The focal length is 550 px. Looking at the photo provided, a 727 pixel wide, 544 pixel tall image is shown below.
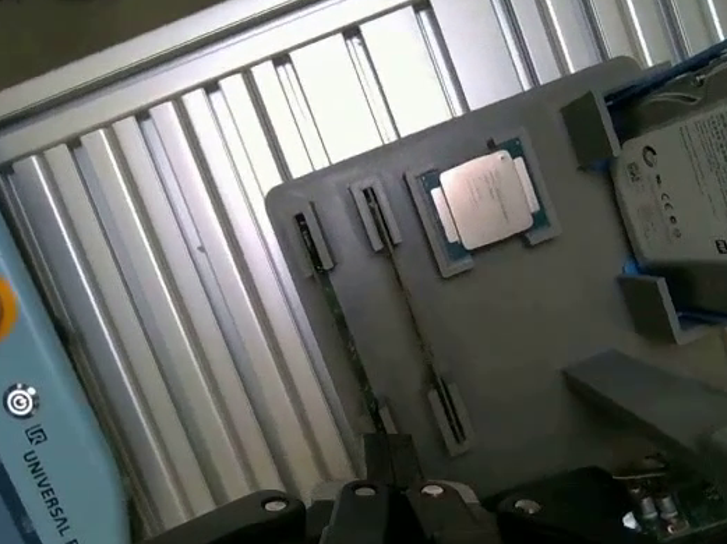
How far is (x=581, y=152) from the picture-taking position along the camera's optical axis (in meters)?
0.29

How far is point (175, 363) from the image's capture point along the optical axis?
0.986ft

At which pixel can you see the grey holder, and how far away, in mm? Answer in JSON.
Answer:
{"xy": [526, 348], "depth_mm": 295}

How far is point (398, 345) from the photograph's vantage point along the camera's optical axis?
293mm

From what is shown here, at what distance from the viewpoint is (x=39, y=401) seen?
0.26 meters

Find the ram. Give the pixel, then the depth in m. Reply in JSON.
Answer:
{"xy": [413, 321], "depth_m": 0.292}

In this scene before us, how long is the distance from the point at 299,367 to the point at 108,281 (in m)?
0.12

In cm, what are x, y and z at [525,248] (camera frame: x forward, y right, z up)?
(29.3, 8.5, 1.2)

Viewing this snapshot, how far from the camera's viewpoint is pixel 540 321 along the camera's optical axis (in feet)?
0.97

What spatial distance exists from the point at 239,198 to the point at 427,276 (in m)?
0.11

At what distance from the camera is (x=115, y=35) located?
1113mm

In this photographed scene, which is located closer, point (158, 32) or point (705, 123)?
point (705, 123)

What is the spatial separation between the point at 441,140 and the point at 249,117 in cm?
10.4

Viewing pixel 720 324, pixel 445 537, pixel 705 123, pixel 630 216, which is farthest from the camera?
pixel 630 216

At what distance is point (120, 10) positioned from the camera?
3.644ft

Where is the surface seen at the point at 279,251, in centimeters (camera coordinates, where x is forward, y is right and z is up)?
(30.0, -4.6, 1.1)

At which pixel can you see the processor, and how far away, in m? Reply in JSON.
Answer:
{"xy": [484, 201], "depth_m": 0.278}

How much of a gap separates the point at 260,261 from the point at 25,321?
11.8cm

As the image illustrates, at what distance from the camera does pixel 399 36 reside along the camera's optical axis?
0.29m

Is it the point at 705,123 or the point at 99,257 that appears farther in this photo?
the point at 99,257
